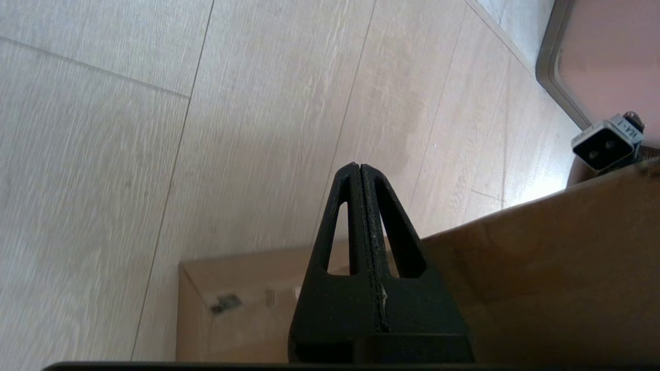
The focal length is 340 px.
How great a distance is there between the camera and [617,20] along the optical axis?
1.662 feet

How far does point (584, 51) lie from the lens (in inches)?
21.32

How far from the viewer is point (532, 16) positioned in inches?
23.42

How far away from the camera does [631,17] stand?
19.33 inches
